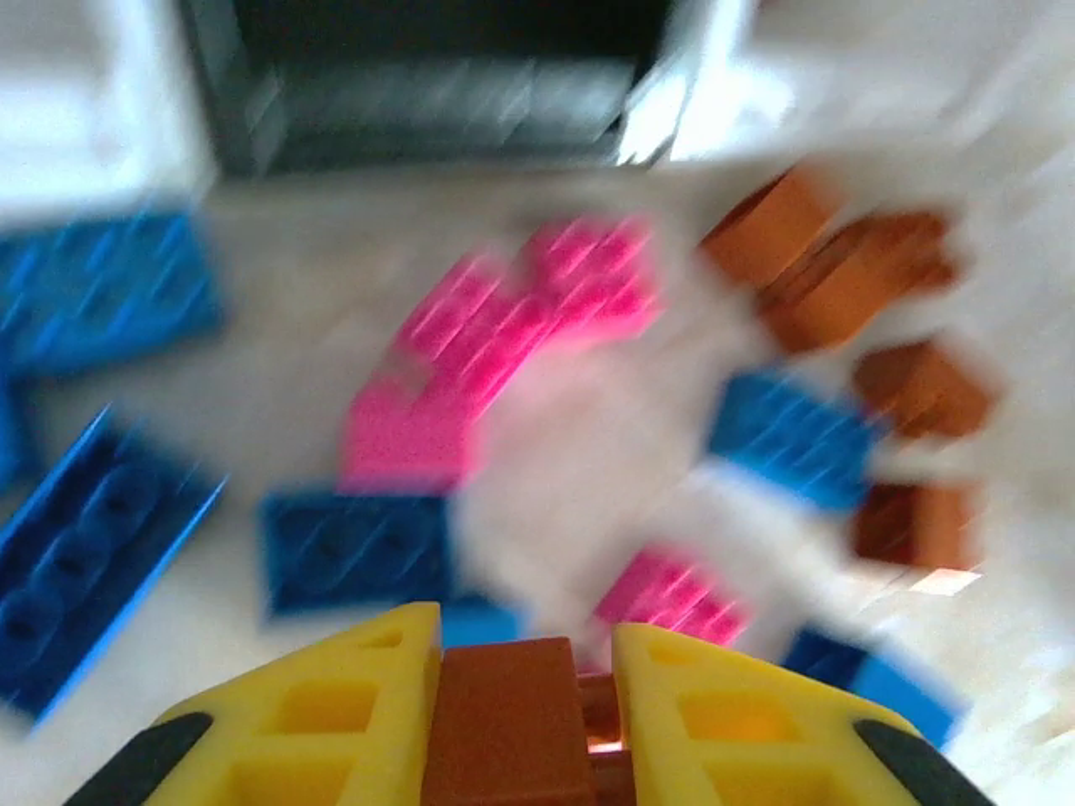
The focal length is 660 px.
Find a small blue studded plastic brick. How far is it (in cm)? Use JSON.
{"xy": [338, 549], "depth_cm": 16.3}
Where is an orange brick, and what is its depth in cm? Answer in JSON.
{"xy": [509, 731], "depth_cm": 7.8}
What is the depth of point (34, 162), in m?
0.139
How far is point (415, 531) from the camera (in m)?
0.168
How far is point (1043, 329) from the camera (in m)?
0.262
